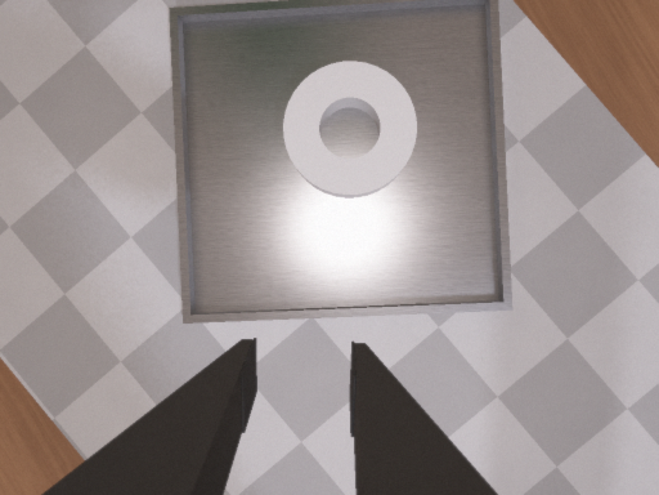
Question: Could you tell me how far apart the tray @ (309, 233) and the spot at pixel (76, 436) really are? Reply in plain English.
Answer: The spot at pixel (76, 436) lies at a distance from the tray @ (309, 233) of about 17.8 centimetres.

Question: Report the depth value at the tray @ (309, 233). Reply in plain English.
Answer: Relative to the camera, the tray @ (309, 233) sits at a depth of 28.3 centimetres.

Question: Give me the depth of the spot at pixel (599, 90). Reply in plain English.
Answer: Relative to the camera, the spot at pixel (599, 90) sits at a depth of 28.3 centimetres.

Question: Tell me the distance from the camera to the spot at pixel (500, 335). Reply in plain English.
Answer: Looking through the camera, the spot at pixel (500, 335) is about 28.3 centimetres away.

Question: Depth of the spot at pixel (39, 235) from the viewer? Reply in plain English.
Answer: The picture puts the spot at pixel (39, 235) at a depth of 29.2 centimetres.

Question: What's the distance from my viewpoint to the spot at pixel (76, 436)? Reply in plain English.
Answer: The spot at pixel (76, 436) has a depth from the camera of 29.1 centimetres.

